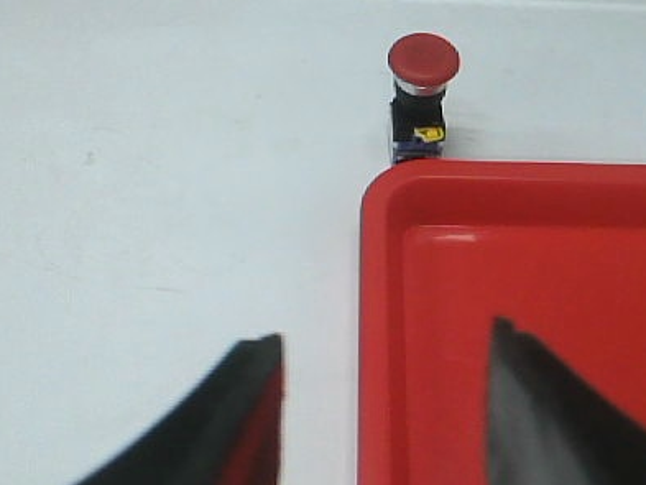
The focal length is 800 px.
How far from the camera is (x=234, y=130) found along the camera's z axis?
0.49m

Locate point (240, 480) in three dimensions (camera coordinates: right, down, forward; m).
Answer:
(-0.009, 0.026, 0.092)

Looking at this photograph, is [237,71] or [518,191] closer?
[518,191]

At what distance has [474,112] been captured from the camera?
1.646 feet

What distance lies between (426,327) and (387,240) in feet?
0.16

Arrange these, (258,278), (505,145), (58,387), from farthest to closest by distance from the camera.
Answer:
(505,145), (258,278), (58,387)

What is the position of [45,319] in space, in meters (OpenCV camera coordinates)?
(-0.139, 0.038, 0.421)

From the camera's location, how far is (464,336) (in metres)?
0.41

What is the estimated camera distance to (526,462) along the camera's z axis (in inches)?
3.89

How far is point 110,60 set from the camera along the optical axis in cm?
52.9

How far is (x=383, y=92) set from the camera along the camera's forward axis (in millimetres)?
513

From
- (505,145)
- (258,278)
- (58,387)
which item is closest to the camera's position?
(58,387)

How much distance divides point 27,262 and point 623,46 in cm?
40.1

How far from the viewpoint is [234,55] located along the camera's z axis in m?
0.53

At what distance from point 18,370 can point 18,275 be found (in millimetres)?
55

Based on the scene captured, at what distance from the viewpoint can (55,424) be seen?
1.279ft

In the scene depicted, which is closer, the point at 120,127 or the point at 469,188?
the point at 469,188

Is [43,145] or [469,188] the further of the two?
[43,145]

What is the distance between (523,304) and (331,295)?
0.331ft

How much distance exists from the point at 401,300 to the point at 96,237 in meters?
0.17

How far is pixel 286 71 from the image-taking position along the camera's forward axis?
524 mm

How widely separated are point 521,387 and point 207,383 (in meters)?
0.04

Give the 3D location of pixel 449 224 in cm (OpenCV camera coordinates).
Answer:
(7.1, -1.0, 44.5)
